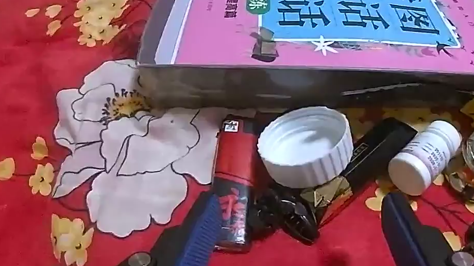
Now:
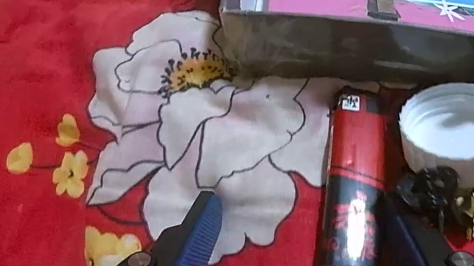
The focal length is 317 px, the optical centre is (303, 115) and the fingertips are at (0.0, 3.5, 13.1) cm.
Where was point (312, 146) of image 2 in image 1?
[202, 156]
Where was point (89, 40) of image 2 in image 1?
[53, 82]
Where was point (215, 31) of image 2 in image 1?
[139, 76]
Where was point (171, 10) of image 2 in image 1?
[112, 58]
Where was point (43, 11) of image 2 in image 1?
[17, 55]
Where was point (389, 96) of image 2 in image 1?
[262, 119]
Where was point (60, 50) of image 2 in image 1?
[31, 89]
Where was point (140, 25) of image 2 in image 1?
[90, 71]
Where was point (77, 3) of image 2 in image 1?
[44, 49]
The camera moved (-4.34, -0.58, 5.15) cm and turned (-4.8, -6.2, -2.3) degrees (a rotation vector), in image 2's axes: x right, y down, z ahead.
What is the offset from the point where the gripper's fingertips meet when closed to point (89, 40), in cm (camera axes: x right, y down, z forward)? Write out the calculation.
Match in image 1: (53, 82)
Lens distortion: too large to triangulate
Depth by eye ~ 14.0 cm
Right of the camera ~ -11.6 cm
Down from the camera ~ -4.1 cm
Offset = (right, down, depth) - fingertips = (-11.6, -4.1, 14.0) - (0.0, 3.5, 13.1) = (-11.6, -7.6, 0.9) cm
Between the fingers? no
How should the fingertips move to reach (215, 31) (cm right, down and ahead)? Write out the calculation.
Match in image 1: (139, 76)
Lens distortion: too large to triangulate
Depth by eye ~ 14.6 cm
Right of the camera ~ -4.3 cm
Down from the camera ~ -4.1 cm
Offset = (right, down, depth) - fingertips = (-4.3, -4.1, 14.6) - (0.0, 3.5, 13.1) = (-4.3, -7.6, 1.5) cm
Between the fingers? no
